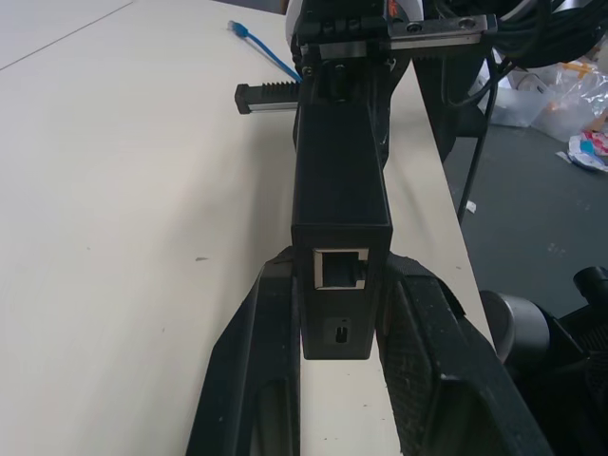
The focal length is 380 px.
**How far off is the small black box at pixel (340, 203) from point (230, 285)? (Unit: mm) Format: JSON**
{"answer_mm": 133}

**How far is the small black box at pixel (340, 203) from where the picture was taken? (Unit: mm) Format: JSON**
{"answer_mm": 77}

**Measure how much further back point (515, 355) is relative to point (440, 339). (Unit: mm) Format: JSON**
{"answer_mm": 276}

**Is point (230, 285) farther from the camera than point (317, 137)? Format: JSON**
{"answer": true}

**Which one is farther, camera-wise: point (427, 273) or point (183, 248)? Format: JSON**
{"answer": "point (183, 248)"}

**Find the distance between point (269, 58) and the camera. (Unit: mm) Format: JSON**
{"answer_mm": 410}

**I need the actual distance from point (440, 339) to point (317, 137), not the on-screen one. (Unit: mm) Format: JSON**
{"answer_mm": 57}

